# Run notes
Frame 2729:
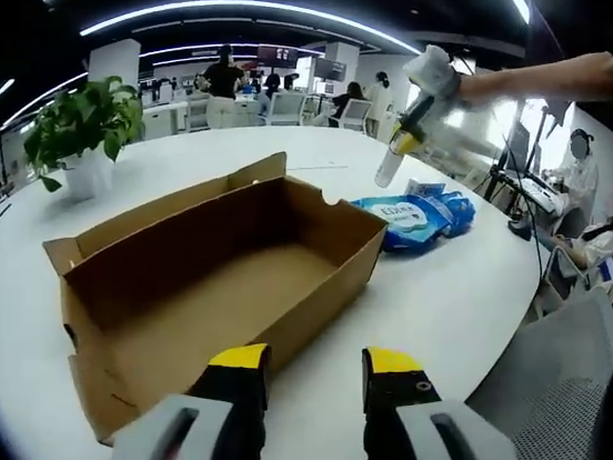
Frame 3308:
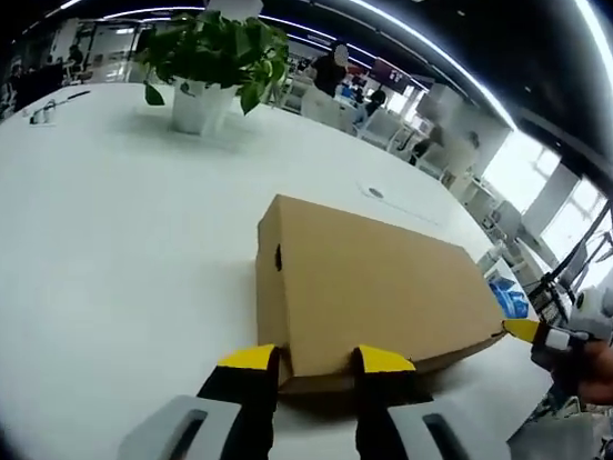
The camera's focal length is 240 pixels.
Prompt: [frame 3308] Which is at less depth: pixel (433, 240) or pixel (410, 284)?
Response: pixel (410, 284)

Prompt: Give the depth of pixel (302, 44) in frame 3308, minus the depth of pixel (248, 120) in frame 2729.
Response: 76 inches

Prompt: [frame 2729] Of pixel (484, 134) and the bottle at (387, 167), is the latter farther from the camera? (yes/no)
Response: no

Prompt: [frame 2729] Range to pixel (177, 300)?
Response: 9 inches

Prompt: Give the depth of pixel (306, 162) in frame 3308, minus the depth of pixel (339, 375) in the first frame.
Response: 14 inches

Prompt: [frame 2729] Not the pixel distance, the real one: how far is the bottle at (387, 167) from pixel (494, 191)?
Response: 31 inches

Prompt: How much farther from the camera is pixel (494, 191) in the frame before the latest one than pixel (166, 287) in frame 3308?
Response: 24 inches

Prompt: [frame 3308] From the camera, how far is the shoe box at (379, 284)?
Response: 6 inches

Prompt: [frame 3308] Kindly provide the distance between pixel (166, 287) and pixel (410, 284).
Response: 9 inches

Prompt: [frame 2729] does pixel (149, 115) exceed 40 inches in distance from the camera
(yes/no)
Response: yes

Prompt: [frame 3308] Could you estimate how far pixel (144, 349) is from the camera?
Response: 6 inches

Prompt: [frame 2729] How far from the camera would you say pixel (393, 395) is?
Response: 2 inches

